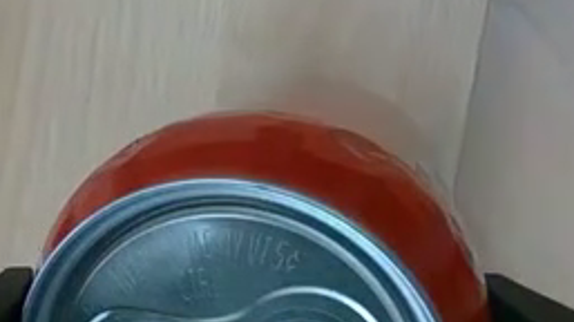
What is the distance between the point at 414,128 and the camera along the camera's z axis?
0.21 meters

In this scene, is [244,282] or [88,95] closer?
[244,282]

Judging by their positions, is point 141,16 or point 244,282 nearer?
point 244,282

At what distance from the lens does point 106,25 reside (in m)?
0.21

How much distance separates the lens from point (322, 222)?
0.08 m

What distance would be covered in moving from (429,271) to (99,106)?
15.6 centimetres

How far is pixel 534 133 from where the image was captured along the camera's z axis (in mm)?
251

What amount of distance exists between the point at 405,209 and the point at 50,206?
0.16m

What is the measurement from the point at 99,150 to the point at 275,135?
0.466ft

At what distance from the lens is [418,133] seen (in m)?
0.21

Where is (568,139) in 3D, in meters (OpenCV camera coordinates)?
(0.091, -0.007, 0.251)

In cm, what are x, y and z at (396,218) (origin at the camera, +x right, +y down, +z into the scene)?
(1.2, 0.7, 8.5)

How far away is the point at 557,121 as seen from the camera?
25.0 centimetres

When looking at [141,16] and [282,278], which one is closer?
[282,278]

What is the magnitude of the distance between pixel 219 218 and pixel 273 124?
0.053 ft

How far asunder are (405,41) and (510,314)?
0.12 metres

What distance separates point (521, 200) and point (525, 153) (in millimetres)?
16

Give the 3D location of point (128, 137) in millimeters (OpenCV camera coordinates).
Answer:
(-49, -7, 218)

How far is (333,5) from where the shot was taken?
0.21 metres

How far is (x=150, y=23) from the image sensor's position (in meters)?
0.21

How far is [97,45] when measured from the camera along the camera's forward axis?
216 mm
